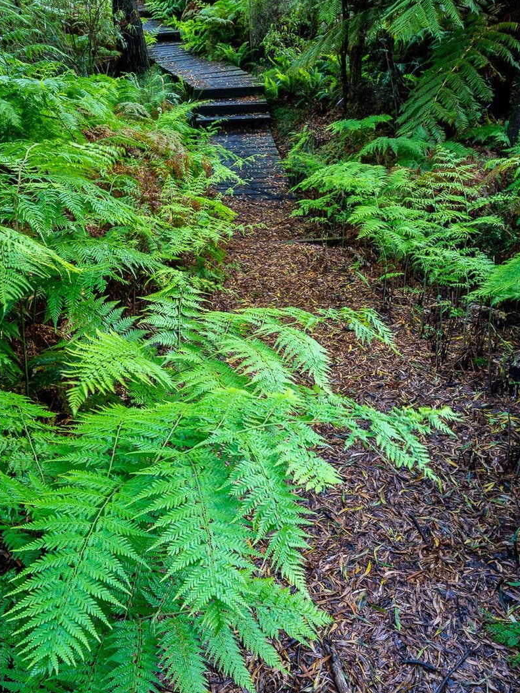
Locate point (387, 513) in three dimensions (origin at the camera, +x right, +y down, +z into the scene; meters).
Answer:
(0.64, 0.84, 2.40)

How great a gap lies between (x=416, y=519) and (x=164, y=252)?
2068 mm

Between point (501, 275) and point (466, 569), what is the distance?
166 centimetres

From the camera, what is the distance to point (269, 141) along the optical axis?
313 inches

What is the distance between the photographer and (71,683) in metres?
1.23

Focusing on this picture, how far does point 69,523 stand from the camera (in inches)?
42.4

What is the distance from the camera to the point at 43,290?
1.93m

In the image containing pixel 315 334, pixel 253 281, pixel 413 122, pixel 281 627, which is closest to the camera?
pixel 281 627

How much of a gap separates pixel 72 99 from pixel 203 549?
379cm

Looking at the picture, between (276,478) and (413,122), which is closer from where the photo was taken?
(276,478)

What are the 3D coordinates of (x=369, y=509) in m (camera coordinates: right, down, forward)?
(0.55, 0.83, 2.42)

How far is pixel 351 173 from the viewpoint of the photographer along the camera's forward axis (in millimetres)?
4762

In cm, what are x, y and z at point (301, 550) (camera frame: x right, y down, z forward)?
(20, 98, 229)

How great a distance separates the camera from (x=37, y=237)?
2.20 meters

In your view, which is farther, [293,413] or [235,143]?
[235,143]

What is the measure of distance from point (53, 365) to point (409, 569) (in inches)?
71.9

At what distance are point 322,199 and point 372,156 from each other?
1025mm

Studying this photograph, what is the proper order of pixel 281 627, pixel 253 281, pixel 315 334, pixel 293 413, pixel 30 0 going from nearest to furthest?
pixel 281 627
pixel 293 413
pixel 315 334
pixel 253 281
pixel 30 0

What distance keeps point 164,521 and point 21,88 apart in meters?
2.46

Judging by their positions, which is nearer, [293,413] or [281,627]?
[281,627]

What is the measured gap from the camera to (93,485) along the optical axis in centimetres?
117

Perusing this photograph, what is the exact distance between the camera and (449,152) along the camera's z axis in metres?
4.33

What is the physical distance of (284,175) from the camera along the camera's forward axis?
674cm
